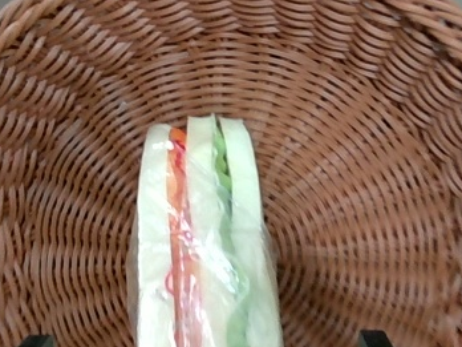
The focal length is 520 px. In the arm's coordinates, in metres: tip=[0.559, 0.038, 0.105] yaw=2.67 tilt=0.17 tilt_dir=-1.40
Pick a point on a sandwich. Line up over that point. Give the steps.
Sandwich: at (207, 290)
Where the gripper would land: (207, 307)
Gap right in the image ≈ -0.001 m
Gap up in the image ≈ 0.004 m
Image right, in the arm's axes = (cos(yaw), sin(yaw)) = (cos(2.67), sin(2.67)) = (-0.891, 0.454)
Image up, in the arm's axes = (-sin(yaw), cos(yaw)) = (-0.454, -0.891)
Move = gap right · image right + gap up · image up = -0.001 · (-0.891, 0.454) + 0.004 · (-0.454, -0.891) = (-0.001, -0.004) m
Target = tip + move = (0.559, 0.038) + (-0.001, -0.004) = (0.558, 0.034) m
Distance to move = √((-0.001)² + (-0.004)²) = 0.004 m
Lined up already (within 0.02 m)? 0.004 < 0.02, so yes
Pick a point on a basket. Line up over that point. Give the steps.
Basket: at (410, 158)
Where the gripper would land: (207, 307)
Gap right in the image ≈ 0.085 m
Gap up in the image ≈ 0.045 m
Image right, in the arm's axes = (cos(yaw), sin(yaw)) = (cos(2.67), sin(2.67)) = (-0.891, 0.454)
Image up, in the arm's axes = (-sin(yaw), cos(yaw)) = (-0.454, -0.891)
Move = gap right · image right + gap up · image up = 0.085 · (-0.891, 0.454) + 0.045 · (-0.454, -0.891) = (-0.096, -0.002) m
Target = tip + move = (0.559, 0.038) + (-0.096, -0.002) = (0.463, 0.036) m
Distance to move = √((-0.096)² + (-0.002)²) = 0.096 m
Lined up already (within 0.02 m)? 0.096 ≥ 0.02, so no
